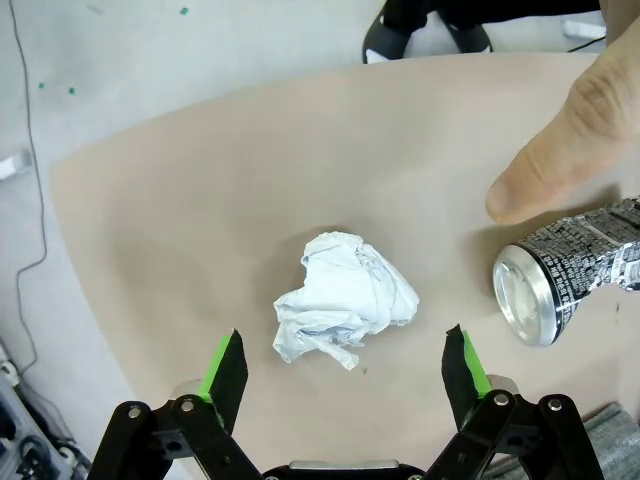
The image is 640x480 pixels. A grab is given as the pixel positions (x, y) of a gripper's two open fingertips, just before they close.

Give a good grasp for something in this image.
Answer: [[290, 235], [375, 341]]

